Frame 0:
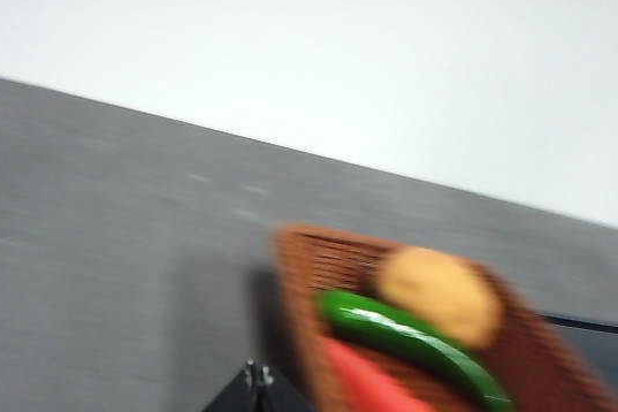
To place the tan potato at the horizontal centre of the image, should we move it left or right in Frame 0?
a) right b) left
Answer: b
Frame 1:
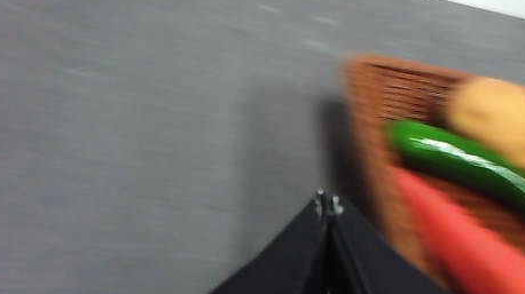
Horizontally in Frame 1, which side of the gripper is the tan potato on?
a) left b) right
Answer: b
